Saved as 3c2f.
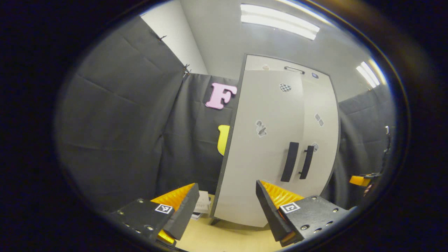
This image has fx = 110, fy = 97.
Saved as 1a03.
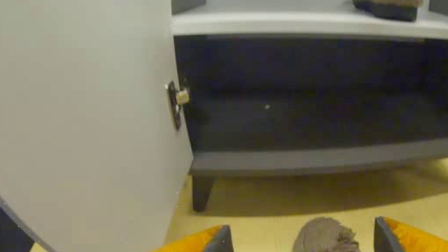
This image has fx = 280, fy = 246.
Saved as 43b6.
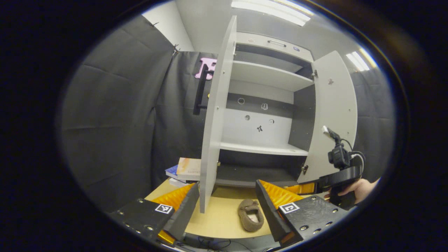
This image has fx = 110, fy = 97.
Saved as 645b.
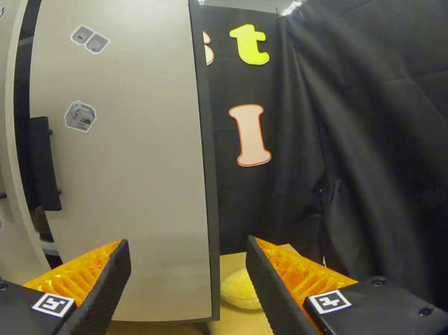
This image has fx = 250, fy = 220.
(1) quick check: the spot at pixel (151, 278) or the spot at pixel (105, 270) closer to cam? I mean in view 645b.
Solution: The spot at pixel (105, 270)
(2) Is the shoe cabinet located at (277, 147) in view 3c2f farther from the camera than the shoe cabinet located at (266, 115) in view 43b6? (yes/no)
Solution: No
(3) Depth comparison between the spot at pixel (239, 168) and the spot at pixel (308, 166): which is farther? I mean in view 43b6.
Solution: The spot at pixel (239, 168)
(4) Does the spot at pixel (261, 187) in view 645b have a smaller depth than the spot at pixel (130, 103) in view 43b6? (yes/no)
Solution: No
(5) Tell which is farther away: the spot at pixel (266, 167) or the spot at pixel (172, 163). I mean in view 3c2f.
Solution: The spot at pixel (172, 163)
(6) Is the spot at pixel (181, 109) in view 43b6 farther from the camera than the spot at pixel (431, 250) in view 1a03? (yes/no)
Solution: Yes
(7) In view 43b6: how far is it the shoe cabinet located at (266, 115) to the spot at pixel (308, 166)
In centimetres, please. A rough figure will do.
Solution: Approx. 45 centimeters
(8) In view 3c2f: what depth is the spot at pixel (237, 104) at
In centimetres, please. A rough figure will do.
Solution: Approx. 48 centimeters
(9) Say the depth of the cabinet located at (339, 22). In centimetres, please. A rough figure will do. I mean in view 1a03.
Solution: Approx. 26 centimeters
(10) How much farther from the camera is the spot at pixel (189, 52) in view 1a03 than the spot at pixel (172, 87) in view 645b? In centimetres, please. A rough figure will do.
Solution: 13 centimeters
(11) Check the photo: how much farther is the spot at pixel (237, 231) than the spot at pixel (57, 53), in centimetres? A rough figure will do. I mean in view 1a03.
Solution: Approx. 29 centimeters
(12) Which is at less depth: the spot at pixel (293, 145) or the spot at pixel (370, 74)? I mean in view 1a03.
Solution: The spot at pixel (293, 145)
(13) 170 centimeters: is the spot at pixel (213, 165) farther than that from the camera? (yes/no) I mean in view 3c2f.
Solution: No
